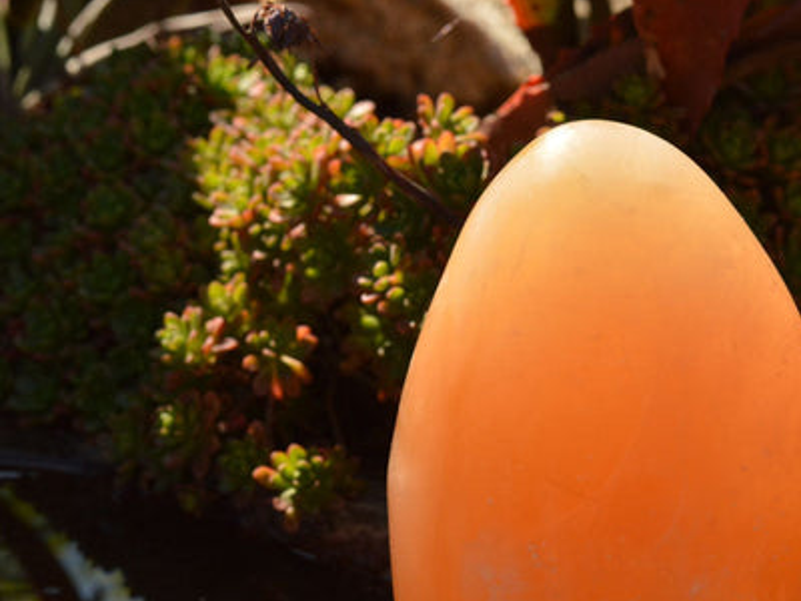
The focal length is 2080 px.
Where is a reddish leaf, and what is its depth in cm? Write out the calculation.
Pixel: (517, 119)
Edges: (489, 163), (545, 79)
Apparent span = √((545 - 489)² + (163 - 79)²) = 101 px
True span ≈ 2.8 cm
Distance = focal length × true span / apparent span = 2080 × 2.8 / 101 = 57.7 cm
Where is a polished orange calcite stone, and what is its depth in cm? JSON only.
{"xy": [605, 437], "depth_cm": 43.9}
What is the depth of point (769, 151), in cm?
59.2
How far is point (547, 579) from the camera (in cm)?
44.3
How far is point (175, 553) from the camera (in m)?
0.57
